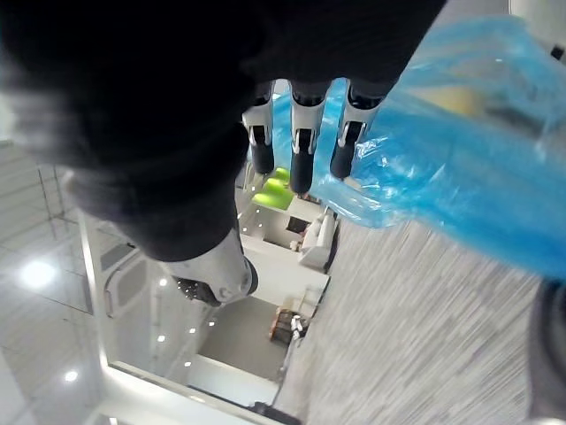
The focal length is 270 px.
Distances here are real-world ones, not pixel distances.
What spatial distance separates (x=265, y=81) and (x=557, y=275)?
157mm

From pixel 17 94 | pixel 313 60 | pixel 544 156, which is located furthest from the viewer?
pixel 544 156

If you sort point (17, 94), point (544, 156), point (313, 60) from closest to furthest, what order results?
point (17, 94) < point (313, 60) < point (544, 156)

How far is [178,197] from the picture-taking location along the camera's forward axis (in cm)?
7.7

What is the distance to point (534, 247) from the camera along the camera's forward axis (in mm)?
128

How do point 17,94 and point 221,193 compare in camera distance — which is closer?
point 17,94

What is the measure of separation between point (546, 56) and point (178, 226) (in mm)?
206

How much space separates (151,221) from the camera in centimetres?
8.5

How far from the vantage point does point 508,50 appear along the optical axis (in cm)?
15.8

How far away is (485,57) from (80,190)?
0.716 feet

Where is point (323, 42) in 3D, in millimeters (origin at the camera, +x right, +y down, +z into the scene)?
(11, -43, 64)

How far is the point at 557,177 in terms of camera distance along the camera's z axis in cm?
12.2

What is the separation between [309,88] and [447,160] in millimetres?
87

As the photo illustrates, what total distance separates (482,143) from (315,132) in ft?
0.28

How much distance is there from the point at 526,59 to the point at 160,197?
20.5 centimetres

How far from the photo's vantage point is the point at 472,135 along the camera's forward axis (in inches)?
5.30

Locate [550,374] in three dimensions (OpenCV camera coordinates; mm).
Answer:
(213, 119, 199)

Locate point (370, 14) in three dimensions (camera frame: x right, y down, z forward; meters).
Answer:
(0.022, -0.049, 0.063)

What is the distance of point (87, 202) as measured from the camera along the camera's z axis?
78mm

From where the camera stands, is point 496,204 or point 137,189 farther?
point 496,204

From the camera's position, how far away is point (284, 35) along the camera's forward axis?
0.202ft

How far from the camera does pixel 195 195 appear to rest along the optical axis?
0.255ft

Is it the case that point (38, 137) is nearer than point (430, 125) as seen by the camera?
Yes
